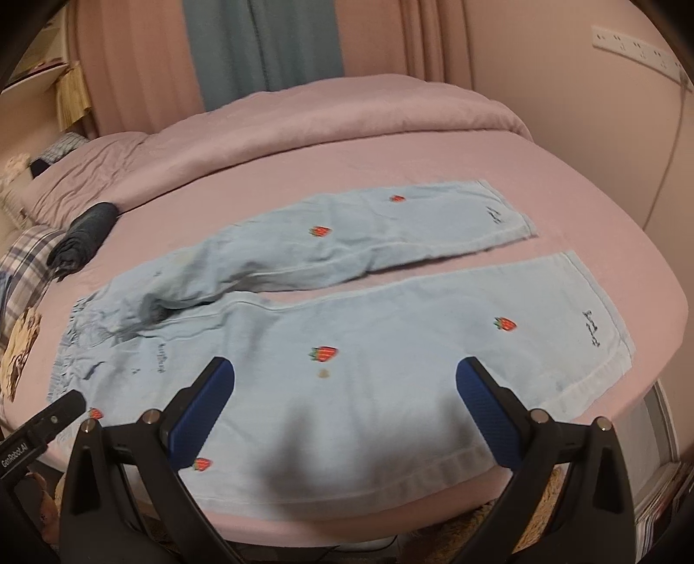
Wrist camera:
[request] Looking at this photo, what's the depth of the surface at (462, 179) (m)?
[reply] That's 0.375 metres.
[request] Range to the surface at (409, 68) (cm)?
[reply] Close to 102.9 centimetres.
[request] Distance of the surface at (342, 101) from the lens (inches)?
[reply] 23.0 inches.
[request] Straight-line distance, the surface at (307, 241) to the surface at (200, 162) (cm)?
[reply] My estimate is 50.4 centimetres.
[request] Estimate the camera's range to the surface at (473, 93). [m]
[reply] 0.631 metres from the camera.
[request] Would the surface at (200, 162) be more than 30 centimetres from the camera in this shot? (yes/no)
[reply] Yes.
